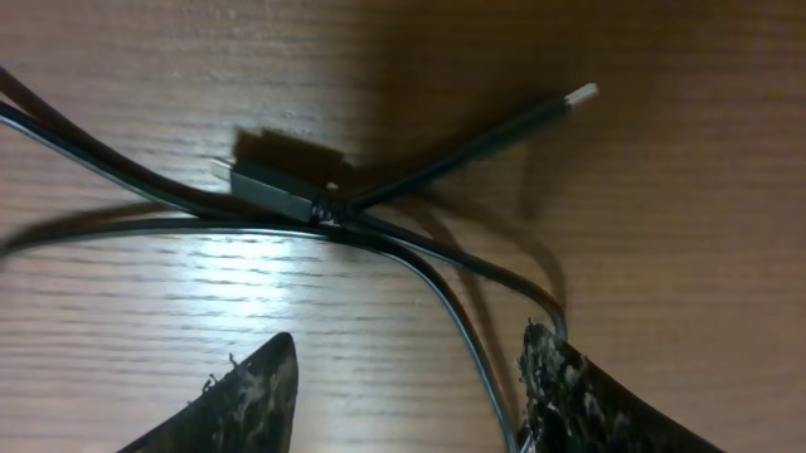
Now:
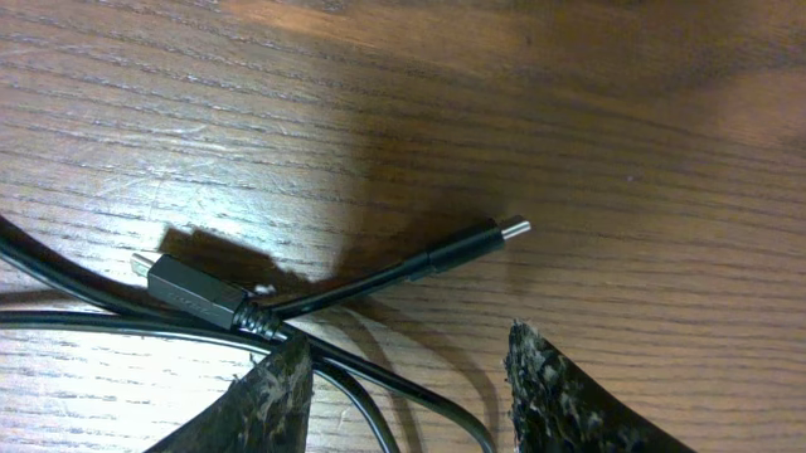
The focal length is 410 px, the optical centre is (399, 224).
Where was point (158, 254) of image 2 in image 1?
[233, 159]
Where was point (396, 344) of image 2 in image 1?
[464, 228]
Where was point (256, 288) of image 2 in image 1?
[327, 185]
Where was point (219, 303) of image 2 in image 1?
[297, 198]
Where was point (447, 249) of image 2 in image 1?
[510, 127]
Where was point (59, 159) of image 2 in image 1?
[131, 73]
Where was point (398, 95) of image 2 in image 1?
out of view
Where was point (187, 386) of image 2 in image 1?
[274, 283]
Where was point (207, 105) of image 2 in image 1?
[259, 1]
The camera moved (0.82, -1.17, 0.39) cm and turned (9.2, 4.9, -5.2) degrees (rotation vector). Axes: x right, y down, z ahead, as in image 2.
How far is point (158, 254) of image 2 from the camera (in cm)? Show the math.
In image 1: (233, 159)
Lens distortion: small
Without the rotation = (233, 159) rotated by (-9.2, -4.9, 5.2) degrees = (197, 207)
Disparity in y = 207 - 254 = -47 px
Pixels from centre = 207 - 224 = -17 px
Depth = (focal length * move down - pixels from centre * move ahead) / disparity = (410 * (-1.17) - (-17) * 0.39) / (-47) = (-479.7 - (-6.63)) / (-47) = -473.07 / (-47) = 10.1 cm
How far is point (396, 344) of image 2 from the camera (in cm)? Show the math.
In image 1: (464, 228)
Lens distortion: small
Without the rotation = (464, 228) rotated by (-9.2, -4.9, 5.2) degrees = (426, 298)
Disparity in y = 298 - 344 = -46 px
Pixels from centre = 298 - 224 = 74 px
Depth = (focal length * move down - pixels from centre * move ahead) / disparity = (410 * (-1.17) - 74 * 0.39) / (-46) = (-479.7 - 28.86) / (-46) = -508.56 / (-46) = 11.1 cm
